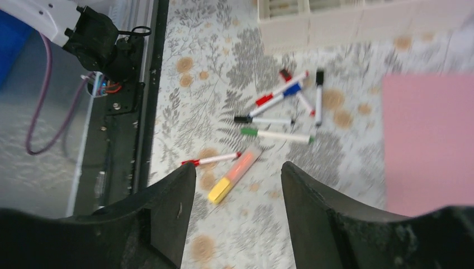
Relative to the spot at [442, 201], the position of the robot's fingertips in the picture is higher.
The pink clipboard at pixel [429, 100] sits 38.3 cm from the gripper's fingertips.
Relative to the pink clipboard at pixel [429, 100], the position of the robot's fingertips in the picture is lower.
